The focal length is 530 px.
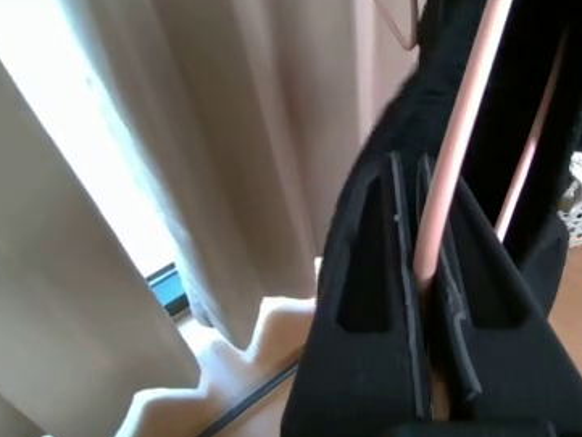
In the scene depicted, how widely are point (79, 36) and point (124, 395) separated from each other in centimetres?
73.4

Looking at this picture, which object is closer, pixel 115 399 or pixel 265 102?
pixel 265 102

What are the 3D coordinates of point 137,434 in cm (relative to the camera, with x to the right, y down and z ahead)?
(-31.3, 45.0, 116.5)

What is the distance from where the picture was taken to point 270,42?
29.39 inches

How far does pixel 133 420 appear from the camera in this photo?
1.188m

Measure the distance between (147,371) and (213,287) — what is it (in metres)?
0.230

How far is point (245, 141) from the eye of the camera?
84.7cm

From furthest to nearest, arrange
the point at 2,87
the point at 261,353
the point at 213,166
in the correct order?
the point at 261,353
the point at 213,166
the point at 2,87

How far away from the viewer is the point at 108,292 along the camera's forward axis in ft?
2.932

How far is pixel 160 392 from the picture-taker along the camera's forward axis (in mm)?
1215

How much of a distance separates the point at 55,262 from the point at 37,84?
10.43 inches

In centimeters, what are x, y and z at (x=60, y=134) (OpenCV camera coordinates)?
(-29.7, -11.1, 72.9)

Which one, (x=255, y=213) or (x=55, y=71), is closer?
(x=55, y=71)

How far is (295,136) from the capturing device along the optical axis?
0.889 metres

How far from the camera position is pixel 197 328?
51.40 inches

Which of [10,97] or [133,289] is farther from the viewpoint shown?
[133,289]

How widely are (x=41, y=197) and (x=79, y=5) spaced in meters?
0.263

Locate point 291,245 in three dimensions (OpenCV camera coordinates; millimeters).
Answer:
(3, 55, 1077)

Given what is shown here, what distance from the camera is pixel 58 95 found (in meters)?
0.705

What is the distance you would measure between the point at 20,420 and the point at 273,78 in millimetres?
782

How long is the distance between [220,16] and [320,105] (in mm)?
226

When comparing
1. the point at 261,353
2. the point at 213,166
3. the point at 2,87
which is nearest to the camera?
the point at 2,87

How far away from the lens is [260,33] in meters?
0.730
